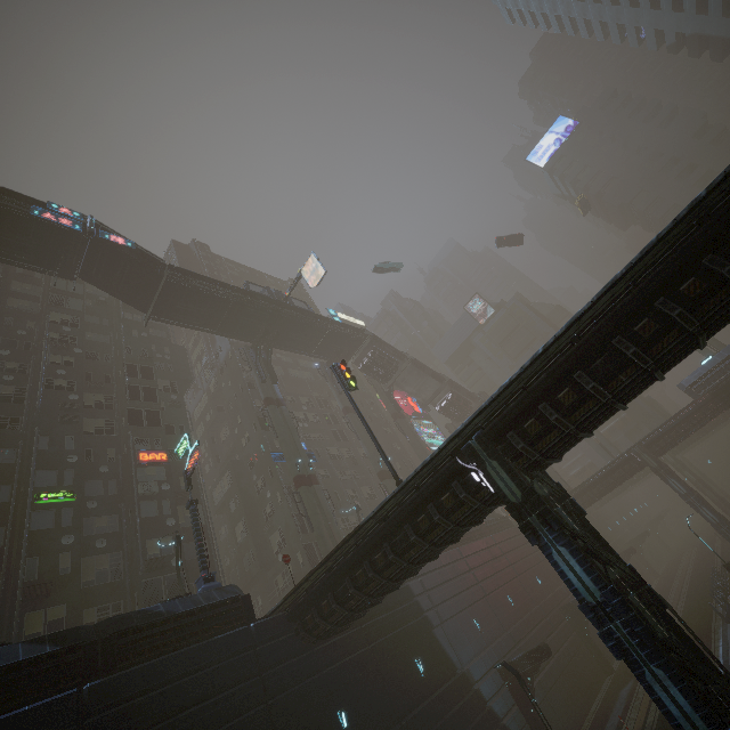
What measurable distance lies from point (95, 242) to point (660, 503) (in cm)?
10732

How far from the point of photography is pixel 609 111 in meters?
68.6

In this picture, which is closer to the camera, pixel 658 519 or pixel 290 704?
pixel 290 704

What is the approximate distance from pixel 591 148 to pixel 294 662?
89377 mm

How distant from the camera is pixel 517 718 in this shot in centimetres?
2061

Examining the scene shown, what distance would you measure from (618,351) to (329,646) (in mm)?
17890

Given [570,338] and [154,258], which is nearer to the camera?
[570,338]

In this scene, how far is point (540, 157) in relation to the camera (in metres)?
76.4

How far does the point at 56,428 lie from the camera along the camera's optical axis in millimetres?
27328

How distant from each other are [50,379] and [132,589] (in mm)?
18377

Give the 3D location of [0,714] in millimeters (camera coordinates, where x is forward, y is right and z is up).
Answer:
(10805, -10788, -10349)

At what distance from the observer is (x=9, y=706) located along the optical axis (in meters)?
11.1

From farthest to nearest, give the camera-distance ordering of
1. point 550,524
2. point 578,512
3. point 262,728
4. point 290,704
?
1. point 290,704
2. point 262,728
3. point 578,512
4. point 550,524

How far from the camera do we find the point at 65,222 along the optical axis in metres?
26.1

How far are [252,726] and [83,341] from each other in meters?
36.9

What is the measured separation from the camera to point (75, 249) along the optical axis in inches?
1167

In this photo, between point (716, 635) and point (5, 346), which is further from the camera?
point (5, 346)

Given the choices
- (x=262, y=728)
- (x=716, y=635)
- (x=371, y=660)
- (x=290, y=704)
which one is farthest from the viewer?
(x=716, y=635)

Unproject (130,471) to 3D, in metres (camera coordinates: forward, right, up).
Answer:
(28.20, -18.11, -8.24)

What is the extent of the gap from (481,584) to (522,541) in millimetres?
10787

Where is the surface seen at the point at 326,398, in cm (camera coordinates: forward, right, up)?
(5559, -582, -513)

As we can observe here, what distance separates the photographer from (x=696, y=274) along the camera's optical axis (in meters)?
9.17

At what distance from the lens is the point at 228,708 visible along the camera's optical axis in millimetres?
13594
